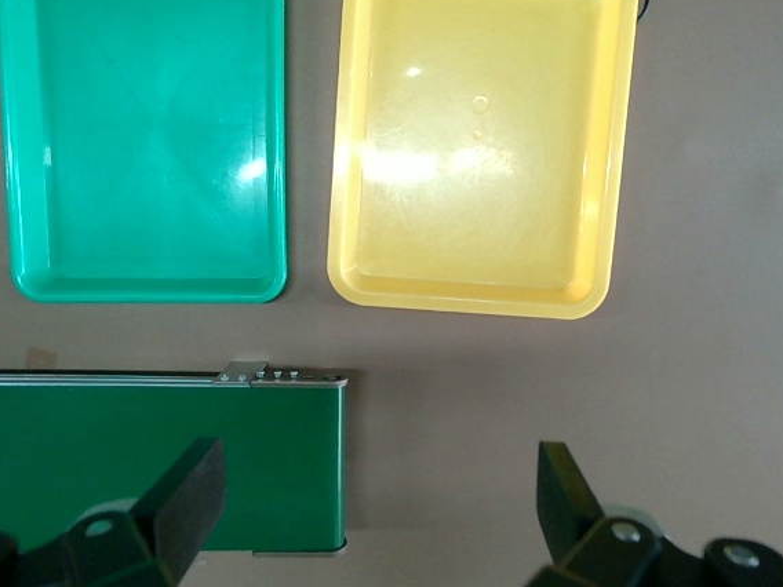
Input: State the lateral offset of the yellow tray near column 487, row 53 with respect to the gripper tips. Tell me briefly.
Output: From here, 0.077 m to the right.
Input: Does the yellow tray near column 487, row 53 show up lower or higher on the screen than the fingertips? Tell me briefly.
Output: The yellow tray near column 487, row 53 is higher in the image.
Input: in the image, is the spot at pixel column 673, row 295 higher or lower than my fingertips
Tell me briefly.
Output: The spot at pixel column 673, row 295 is higher in the image.
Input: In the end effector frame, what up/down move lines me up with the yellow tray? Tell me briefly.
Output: Moving 0.214 m up aligns it.
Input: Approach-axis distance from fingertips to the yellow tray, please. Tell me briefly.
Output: Roughly 0.369 m.
